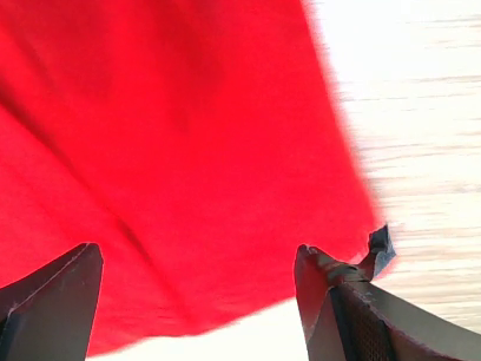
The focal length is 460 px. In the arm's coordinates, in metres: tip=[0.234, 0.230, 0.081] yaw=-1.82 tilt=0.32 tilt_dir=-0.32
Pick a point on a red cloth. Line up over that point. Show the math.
Red cloth: at (50, 85)
Spot straight below the gripper: (195, 160)
Offset right in the picture ≈ -0.059 m
Offset up in the picture ≈ 0.036 m
Picture right, in the arm's axes = (cos(yaw), sin(yaw)) = (cos(-1.82), sin(-1.82)) = (-0.247, -0.969)
Picture up, in the arm's axes = (-sin(yaw), cos(yaw)) = (0.969, -0.247)
Move = offset right × picture right + offset up × picture up = -0.059 × (-0.247, -0.969) + 0.036 × (0.969, -0.247) = (0.049, 0.048) m
Goal = tip + move = (0.234, 0.230) + (0.049, 0.048) = (0.283, 0.278) m
Distance to move = √(0.049² + 0.048²) = 0.069 m
Lined up to begin with (within 0.02 m)? 0.069 ≥ 0.02, so no
